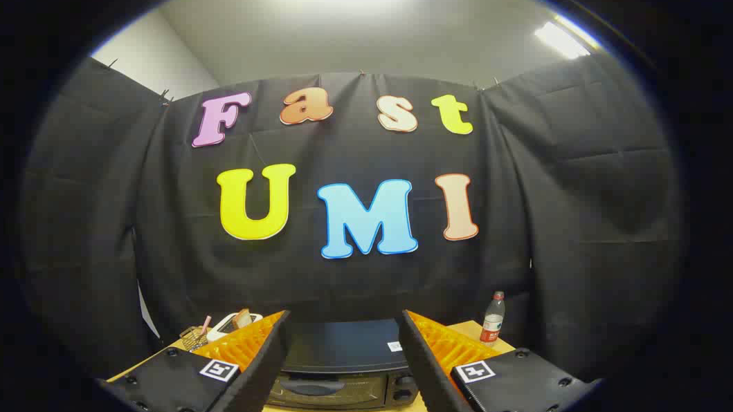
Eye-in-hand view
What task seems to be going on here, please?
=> Unclear; the open gripper is facing a toaster oven
Give me the depth of the black toaster oven at column 341, row 374. [millimeters]
=> 272mm.
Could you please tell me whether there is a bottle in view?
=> Yes, on the right.
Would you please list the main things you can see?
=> Colorful letters, black curtain, toaster oven, bottle, wire basket, white tray, table, gripper fingers, ceiling light
